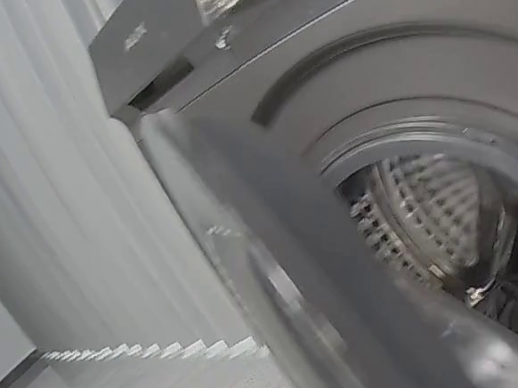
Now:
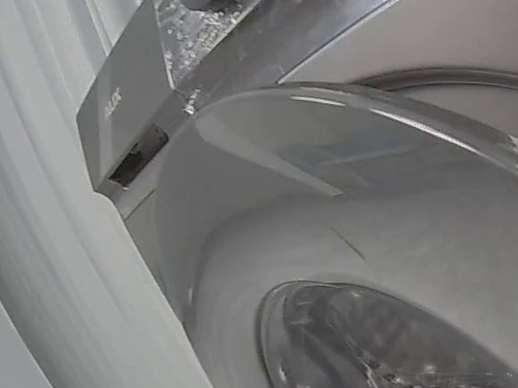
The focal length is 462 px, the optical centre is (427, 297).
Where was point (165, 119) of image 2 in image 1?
[195, 52]
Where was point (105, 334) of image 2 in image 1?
[74, 268]
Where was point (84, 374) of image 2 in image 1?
[51, 310]
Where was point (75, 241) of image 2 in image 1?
[41, 176]
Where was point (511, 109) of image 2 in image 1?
[495, 56]
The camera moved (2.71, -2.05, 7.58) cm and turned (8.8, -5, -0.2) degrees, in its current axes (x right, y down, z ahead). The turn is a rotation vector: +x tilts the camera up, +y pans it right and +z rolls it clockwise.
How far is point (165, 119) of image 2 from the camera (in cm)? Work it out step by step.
In image 1: (195, 52)
Lens distortion: too large to triangulate
Depth ≈ 29.3 cm
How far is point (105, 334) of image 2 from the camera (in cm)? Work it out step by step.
In image 1: (74, 268)
Lens distortion: too large to triangulate
Depth ≈ 191.4 cm
